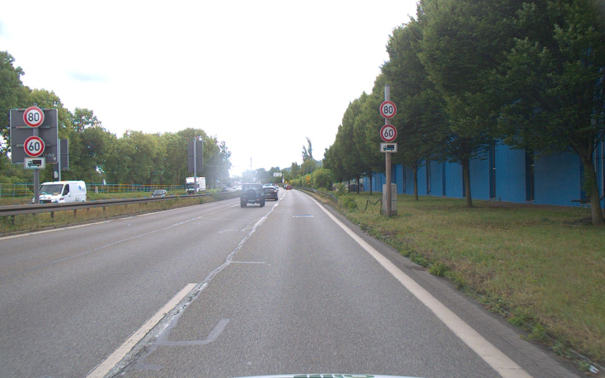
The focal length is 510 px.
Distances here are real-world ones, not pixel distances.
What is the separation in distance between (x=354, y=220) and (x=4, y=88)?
35808 mm

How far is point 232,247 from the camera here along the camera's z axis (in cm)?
1296

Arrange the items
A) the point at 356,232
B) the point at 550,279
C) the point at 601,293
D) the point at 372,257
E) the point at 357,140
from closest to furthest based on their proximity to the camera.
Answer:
the point at 601,293 → the point at 550,279 → the point at 372,257 → the point at 356,232 → the point at 357,140

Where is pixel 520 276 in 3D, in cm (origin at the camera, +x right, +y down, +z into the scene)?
(338, 136, 807)

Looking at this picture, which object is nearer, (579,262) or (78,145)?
(579,262)

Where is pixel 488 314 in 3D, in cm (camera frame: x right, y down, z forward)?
(229, 155, 642)

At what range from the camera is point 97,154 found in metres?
78.8

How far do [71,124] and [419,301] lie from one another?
6188cm

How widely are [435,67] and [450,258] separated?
8460mm

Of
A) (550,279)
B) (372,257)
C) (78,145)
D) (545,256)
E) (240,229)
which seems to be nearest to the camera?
(550,279)

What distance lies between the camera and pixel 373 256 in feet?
38.0

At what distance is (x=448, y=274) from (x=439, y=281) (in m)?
0.41

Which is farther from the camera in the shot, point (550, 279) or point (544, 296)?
point (550, 279)

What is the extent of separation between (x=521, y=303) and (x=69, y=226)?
17.1m

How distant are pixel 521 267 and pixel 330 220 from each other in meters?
15.1

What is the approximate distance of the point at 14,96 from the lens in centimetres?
4646

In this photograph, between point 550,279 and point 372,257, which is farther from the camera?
point 372,257

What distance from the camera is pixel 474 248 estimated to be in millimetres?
10804

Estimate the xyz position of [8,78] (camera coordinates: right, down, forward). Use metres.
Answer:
(-24.97, -8.58, 42.55)

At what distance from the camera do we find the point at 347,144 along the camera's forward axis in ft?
217

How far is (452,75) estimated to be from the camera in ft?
53.0

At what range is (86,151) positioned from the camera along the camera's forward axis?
7146cm

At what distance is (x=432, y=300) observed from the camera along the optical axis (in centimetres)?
708
